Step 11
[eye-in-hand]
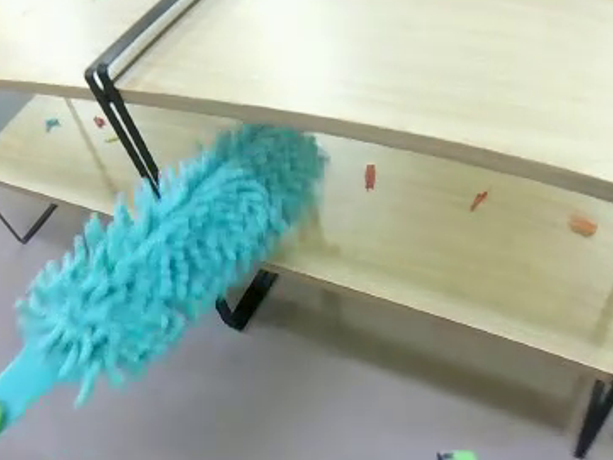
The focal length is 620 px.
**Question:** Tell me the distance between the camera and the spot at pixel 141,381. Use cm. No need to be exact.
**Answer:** 67 cm

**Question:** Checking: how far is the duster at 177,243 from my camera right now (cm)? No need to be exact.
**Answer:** 43 cm

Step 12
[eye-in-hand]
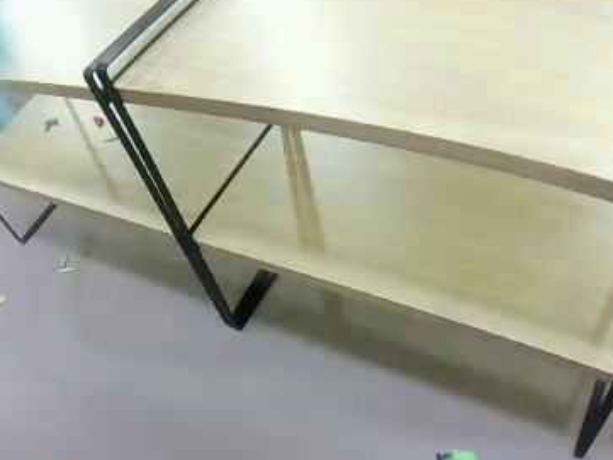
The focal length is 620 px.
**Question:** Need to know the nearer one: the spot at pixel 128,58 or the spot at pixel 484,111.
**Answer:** The spot at pixel 484,111

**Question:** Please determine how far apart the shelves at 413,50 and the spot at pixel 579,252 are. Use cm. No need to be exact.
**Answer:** 22 cm

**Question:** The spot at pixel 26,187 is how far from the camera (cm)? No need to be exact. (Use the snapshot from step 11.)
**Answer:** 69 cm

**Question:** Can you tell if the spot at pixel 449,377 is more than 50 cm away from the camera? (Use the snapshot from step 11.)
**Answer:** Yes

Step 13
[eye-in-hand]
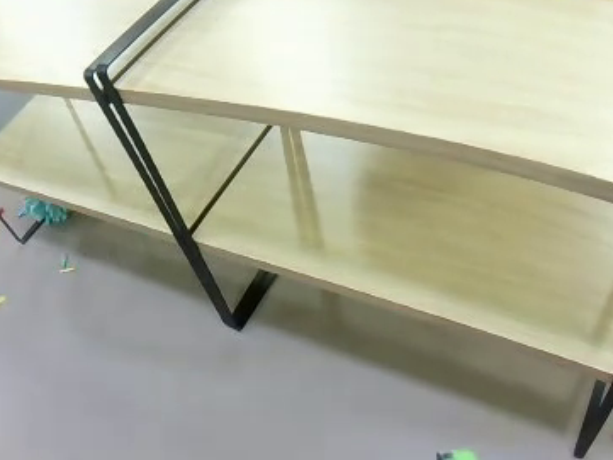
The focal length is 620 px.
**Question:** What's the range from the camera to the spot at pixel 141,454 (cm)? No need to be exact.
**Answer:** 61 cm

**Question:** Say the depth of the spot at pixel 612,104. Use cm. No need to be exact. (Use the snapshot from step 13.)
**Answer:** 33 cm

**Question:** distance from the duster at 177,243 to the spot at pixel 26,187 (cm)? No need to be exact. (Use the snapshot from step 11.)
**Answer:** 36 cm

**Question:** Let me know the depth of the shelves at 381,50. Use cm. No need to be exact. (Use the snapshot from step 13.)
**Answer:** 40 cm

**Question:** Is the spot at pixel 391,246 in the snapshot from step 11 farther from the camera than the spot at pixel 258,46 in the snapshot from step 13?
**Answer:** Yes

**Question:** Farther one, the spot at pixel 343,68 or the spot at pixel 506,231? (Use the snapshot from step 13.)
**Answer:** The spot at pixel 506,231

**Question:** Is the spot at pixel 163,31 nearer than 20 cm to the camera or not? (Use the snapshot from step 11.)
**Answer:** No

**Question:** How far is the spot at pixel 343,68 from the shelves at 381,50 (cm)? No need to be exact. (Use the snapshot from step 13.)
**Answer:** 3 cm

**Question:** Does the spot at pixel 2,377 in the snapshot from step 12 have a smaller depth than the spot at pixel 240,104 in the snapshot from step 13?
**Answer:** No

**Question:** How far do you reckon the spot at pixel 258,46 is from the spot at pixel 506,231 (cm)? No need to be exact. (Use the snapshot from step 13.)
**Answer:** 25 cm

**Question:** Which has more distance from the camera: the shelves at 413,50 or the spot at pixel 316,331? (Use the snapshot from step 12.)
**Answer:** The spot at pixel 316,331

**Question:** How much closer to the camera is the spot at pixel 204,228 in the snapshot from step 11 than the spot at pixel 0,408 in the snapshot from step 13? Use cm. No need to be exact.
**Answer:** 23 cm

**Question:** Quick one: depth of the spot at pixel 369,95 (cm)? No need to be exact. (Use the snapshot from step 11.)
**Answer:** 37 cm

